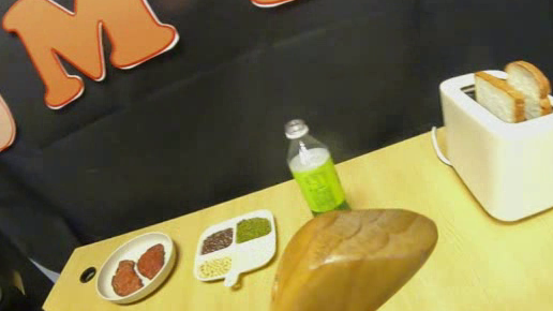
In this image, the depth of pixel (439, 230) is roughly 44 centimeters.
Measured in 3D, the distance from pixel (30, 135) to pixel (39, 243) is 39 centimeters.
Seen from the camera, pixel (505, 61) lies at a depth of 62 centimeters.
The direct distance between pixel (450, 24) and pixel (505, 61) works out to 17 centimeters.
